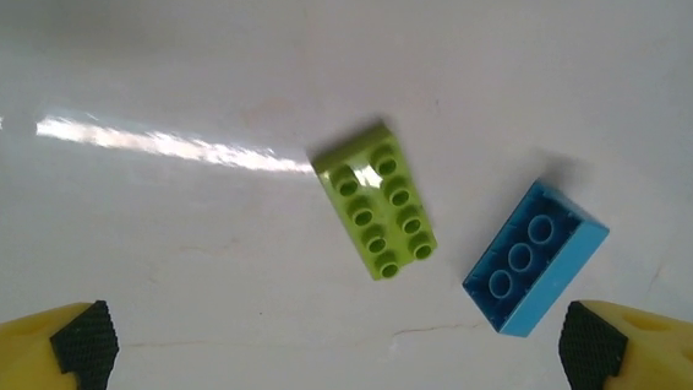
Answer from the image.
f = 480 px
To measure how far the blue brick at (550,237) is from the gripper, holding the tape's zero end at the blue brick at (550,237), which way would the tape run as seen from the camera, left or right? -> left
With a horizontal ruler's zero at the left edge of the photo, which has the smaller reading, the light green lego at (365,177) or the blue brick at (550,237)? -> the light green lego
